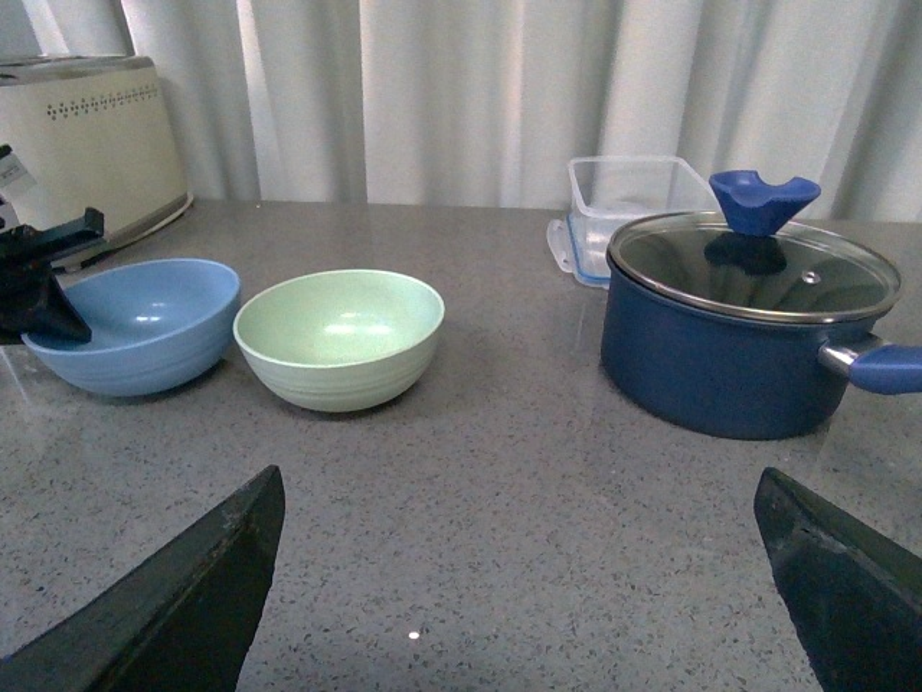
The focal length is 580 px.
[request] Horizontally speaking, is the green bowl located at 343,339 right of the tool tip?
(a) No (b) Yes
[reply] (a)
[request] The blue bowl located at 159,316 on the left side of the tool?
(a) Yes (b) No
[reply] (a)
[request] What's the along-axis gap between the gripper tips and the blue bowl located at 159,316?
(a) 331 mm (b) 644 mm
[reply] (a)
